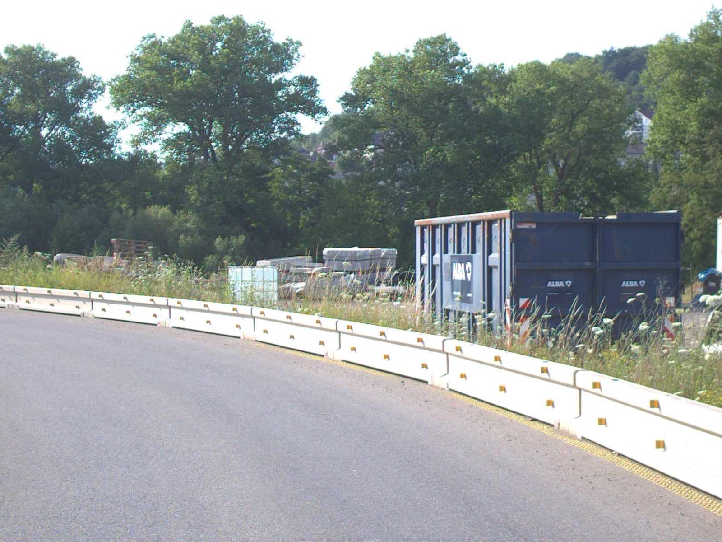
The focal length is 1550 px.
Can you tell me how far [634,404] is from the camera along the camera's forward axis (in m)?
11.0

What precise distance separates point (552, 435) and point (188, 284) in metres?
17.4

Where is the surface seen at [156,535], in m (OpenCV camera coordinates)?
(-1.08, 1.39, 8.21)

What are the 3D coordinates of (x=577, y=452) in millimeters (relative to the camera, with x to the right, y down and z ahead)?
(1574, 1313, 11266)

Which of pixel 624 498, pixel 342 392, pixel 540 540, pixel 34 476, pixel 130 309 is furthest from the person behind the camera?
pixel 130 309

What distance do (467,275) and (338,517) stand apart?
16505 millimetres

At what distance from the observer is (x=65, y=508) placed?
9.05m

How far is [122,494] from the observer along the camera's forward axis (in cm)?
958

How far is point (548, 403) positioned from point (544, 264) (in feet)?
27.7

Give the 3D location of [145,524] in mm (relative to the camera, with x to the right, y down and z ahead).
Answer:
(-1196, 1396, 8581)

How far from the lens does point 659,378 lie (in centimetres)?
1243

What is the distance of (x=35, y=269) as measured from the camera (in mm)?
35773

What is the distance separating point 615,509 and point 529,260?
12821 mm

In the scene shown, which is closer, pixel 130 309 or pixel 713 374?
pixel 713 374

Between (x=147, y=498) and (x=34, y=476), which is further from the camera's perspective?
(x=34, y=476)

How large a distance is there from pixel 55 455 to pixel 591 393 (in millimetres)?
4134

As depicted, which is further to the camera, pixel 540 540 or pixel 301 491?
pixel 301 491

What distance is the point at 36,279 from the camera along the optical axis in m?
35.3

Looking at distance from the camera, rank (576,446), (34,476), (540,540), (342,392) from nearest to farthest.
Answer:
(540,540) → (34,476) → (576,446) → (342,392)

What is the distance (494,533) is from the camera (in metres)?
8.17

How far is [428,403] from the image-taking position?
1478 centimetres

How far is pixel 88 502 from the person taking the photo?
925cm

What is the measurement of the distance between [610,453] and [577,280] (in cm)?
1061
